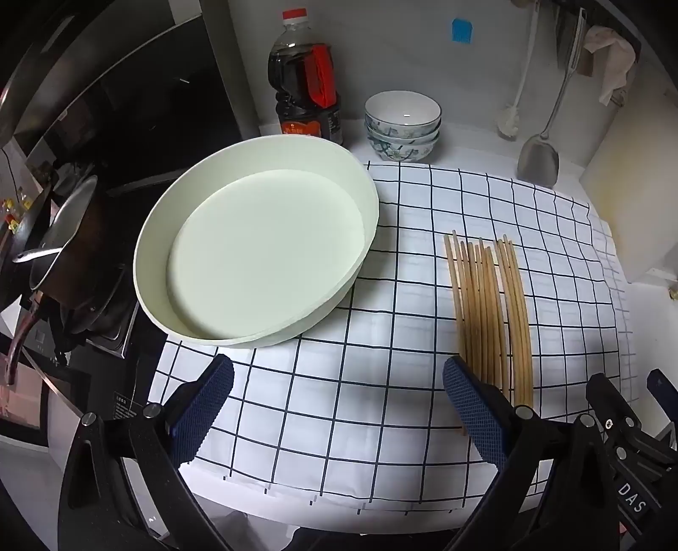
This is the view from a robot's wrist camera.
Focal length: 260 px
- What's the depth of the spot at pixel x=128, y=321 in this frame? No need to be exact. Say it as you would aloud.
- twenty-nine centimetres
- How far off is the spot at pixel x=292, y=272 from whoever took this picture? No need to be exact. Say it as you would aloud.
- twenty-eight centimetres
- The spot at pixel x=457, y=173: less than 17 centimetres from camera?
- no
